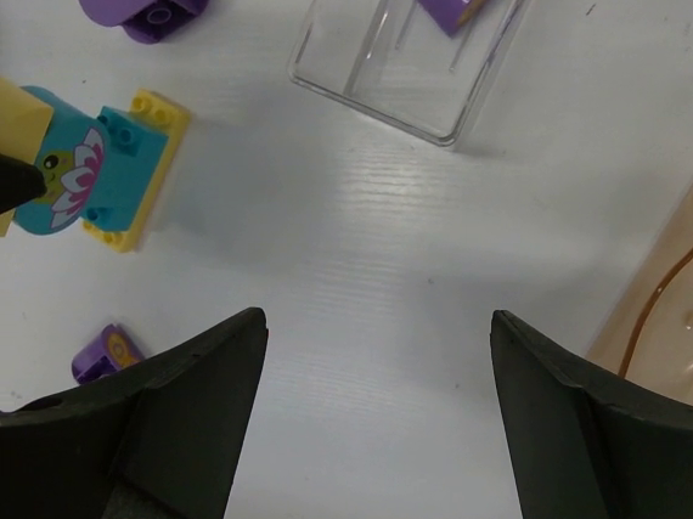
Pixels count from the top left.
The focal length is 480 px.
Left or right of the claw is the yellow lego at (23, 117)?
Left.
How far must the fingertips go to be at the purple lego at (147, 1) (cm)?
About 21.9 centimeters.
If we only count the gripper's forward direction, how far is the yellow lego at (23, 117) from the fingertips (cm)?
About 8.9 centimeters.
